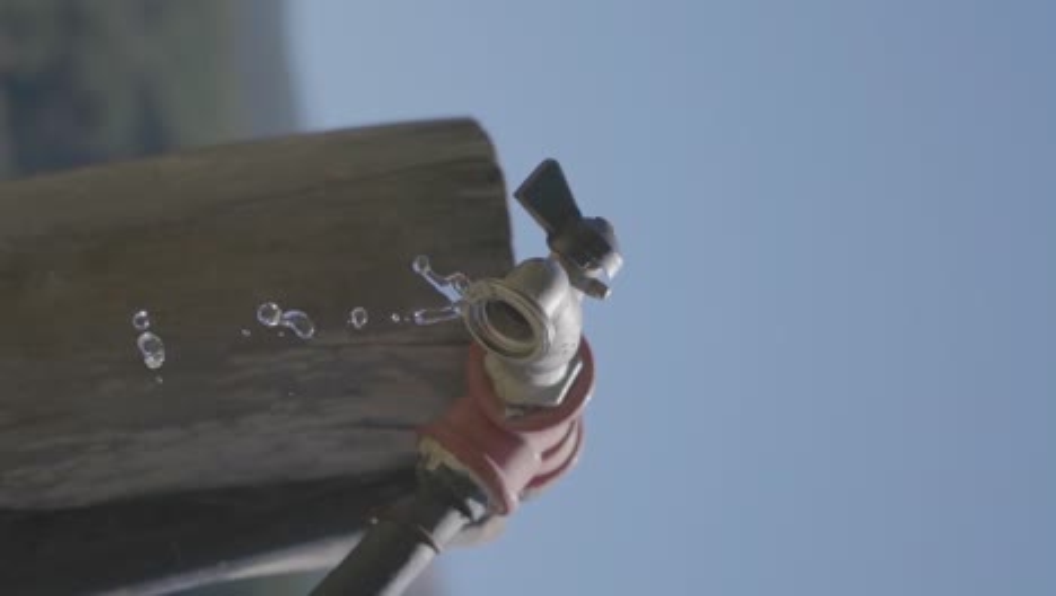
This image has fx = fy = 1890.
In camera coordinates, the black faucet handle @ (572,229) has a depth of 65.9 cm.
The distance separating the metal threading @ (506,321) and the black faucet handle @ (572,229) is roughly 4.6 cm.
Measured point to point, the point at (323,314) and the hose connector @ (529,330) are 9.7 cm apart.
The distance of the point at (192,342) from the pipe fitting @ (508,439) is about 12.3 cm.
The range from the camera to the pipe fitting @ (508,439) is 65.4 cm.
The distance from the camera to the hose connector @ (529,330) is 62.8 cm.
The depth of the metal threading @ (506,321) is 63.6 cm.
